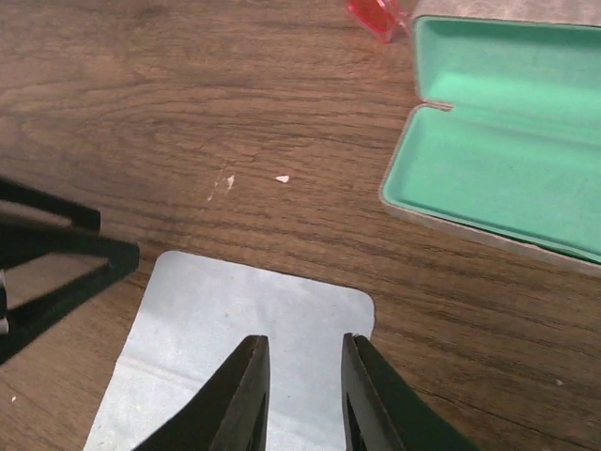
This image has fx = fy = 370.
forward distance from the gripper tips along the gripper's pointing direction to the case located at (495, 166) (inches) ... 4.8
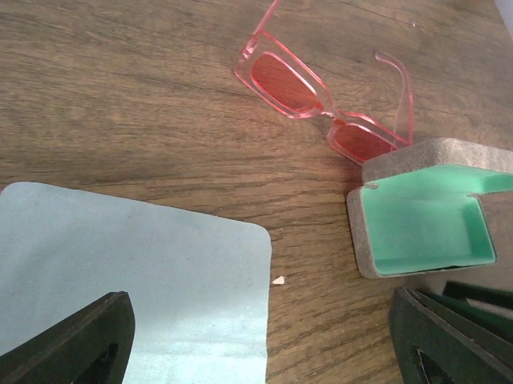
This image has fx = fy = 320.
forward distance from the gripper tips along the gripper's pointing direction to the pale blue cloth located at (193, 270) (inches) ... 2.6
